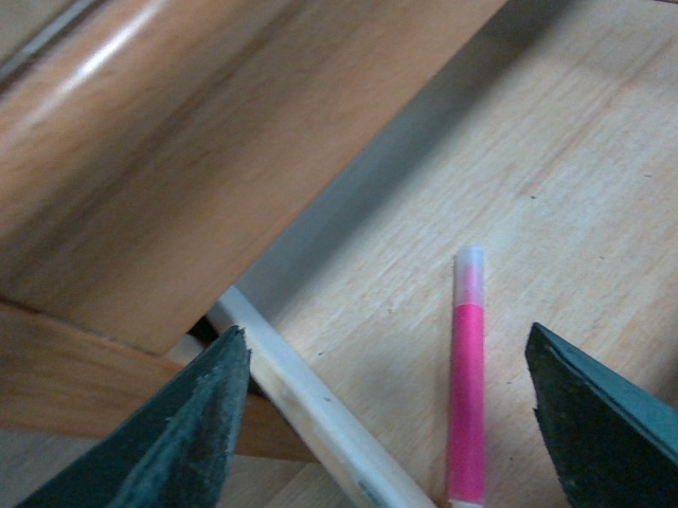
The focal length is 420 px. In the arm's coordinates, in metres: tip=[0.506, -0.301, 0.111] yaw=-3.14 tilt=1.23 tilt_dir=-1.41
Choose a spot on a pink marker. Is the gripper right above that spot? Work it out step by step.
Pink marker: pixel (466, 406)
Spot straight below the gripper: (466, 458)
Offset right in the picture ≈ 0.004 m
Offset up in the picture ≈ 0.023 m
Picture right, in the arm's axes = (cos(yaw), sin(yaw)) = (cos(-3.14), sin(-3.14)) = (-1.000, -0.002)
Picture up, in the arm's axes = (-sin(yaw), cos(yaw)) = (0.002, -1.000)
Move = offset right × picture right + offset up × picture up = 0.004 × (-1.000, -0.002) + 0.023 × (0.002, -1.000) = (-0.004, -0.023) m
Target = tip + move = (0.506, -0.301) + (-0.004, -0.023) = (0.502, -0.324) m
Length of the move = √((-0.004)² + (-0.023)²) = 0.023 m
Lined up (within 0.02 m)? 0.023 ≥ 0.02, so no
